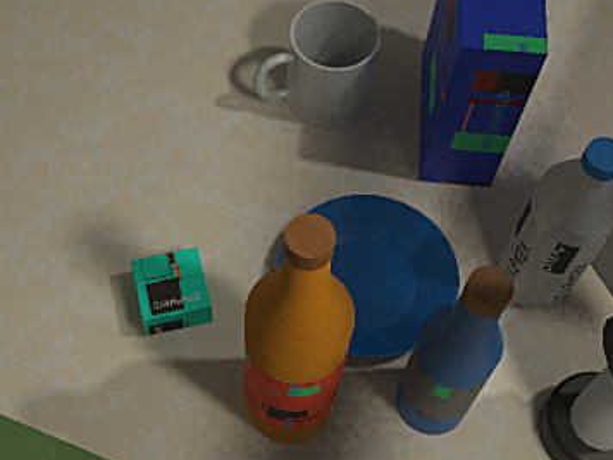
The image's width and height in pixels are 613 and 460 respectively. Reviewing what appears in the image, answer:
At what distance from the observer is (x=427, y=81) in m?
0.962

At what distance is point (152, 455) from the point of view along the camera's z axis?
820 mm

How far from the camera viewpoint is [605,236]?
0.795m

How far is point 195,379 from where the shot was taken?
85.4 cm

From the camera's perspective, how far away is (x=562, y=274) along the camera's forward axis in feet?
2.765

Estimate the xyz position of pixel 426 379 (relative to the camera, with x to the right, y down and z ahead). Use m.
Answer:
(0.089, 0.112, 0.754)

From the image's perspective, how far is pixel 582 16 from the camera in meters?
1.069

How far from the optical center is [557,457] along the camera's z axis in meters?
0.826

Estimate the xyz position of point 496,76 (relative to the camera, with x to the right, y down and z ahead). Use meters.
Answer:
(0.152, -0.123, 0.813)

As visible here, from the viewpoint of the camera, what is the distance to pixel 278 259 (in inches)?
35.97

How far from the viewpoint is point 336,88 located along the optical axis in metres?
0.924

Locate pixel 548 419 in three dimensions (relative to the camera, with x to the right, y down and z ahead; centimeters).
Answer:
(19.5, 15.3, 82.4)
